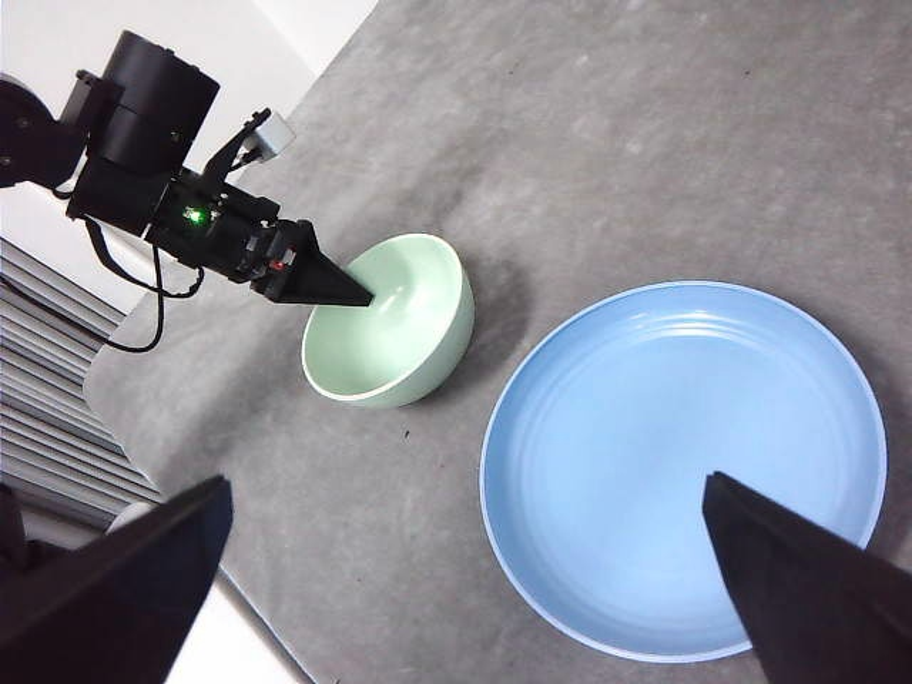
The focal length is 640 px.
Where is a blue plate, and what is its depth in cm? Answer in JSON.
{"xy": [673, 384], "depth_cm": 35.7}
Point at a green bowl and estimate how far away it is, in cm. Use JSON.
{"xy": [381, 355], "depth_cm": 49.8}
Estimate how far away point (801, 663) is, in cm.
9.3
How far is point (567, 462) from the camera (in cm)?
36.4
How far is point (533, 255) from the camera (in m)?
0.472
